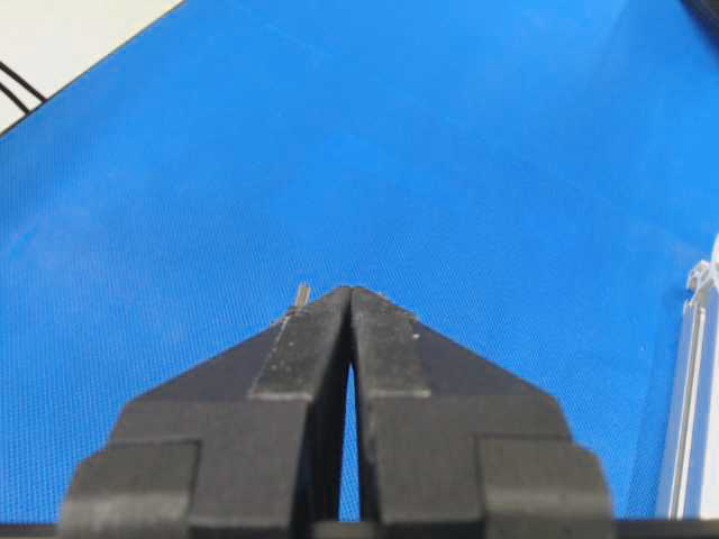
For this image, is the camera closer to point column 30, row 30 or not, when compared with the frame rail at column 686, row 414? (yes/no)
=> No.
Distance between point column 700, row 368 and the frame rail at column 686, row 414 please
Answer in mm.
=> Approx. 22 mm.
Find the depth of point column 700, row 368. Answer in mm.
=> Approx. 287 mm.
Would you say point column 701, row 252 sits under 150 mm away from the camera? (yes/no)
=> No.
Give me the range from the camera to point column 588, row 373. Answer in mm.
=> Approx. 284 mm.
